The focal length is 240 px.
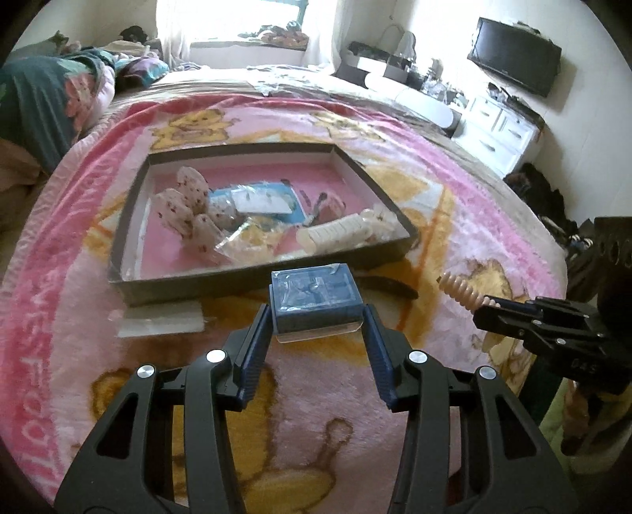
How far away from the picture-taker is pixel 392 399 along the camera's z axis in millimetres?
64

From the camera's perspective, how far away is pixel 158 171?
285mm

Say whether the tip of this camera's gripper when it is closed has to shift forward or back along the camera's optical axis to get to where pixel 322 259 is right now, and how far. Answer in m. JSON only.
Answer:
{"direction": "forward", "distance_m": 0.074}

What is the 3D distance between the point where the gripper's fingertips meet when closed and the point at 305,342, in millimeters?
63

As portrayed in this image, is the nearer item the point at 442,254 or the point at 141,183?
the point at 141,183

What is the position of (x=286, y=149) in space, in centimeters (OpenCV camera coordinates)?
(-4.5, -16.2, 35.9)

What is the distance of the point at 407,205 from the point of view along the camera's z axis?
0.37 meters

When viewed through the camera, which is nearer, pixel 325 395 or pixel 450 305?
pixel 325 395

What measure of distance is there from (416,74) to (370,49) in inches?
34.43

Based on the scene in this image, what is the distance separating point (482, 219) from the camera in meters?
0.42

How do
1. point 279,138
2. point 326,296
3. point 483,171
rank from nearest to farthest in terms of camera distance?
point 326,296, point 279,138, point 483,171

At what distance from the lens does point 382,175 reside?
424 millimetres

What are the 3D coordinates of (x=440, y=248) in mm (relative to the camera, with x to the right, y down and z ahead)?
(175, -5, 309)

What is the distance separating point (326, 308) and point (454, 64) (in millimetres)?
2459

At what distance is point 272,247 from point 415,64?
2.61 m

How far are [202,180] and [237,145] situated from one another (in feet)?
0.38

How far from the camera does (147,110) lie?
0.43m

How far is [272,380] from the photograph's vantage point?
15.4cm

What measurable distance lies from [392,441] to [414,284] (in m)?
0.17

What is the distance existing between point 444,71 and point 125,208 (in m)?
2.54

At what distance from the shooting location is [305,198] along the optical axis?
0.31 meters

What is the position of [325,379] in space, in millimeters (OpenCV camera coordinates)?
(7, 93, 162)

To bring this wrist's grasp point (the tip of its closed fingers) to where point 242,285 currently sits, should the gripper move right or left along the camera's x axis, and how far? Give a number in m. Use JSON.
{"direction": "left", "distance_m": 0.060}

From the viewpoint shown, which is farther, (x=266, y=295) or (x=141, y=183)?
(x=141, y=183)

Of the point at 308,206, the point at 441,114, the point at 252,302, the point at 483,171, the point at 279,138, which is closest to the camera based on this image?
the point at 252,302

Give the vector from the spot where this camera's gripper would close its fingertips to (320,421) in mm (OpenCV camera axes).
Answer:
(3, 81, 8)

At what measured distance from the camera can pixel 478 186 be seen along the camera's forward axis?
0.53 m
